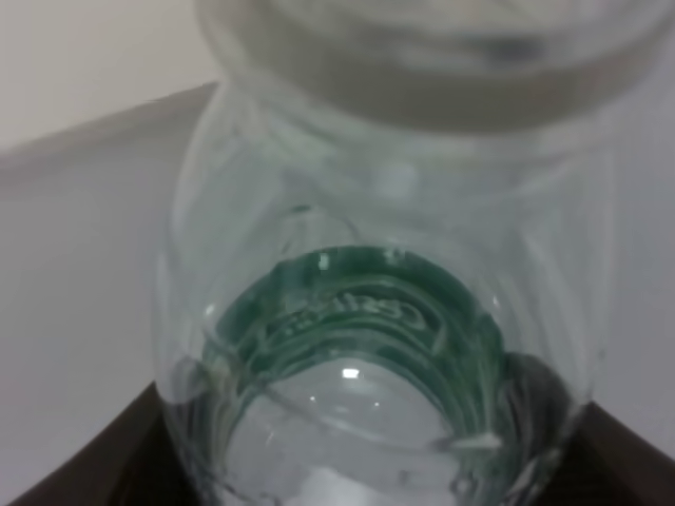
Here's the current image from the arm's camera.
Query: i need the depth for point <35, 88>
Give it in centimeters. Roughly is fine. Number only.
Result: 29
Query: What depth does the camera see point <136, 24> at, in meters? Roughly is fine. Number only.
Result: 0.29
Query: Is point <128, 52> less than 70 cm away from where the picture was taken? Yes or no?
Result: Yes
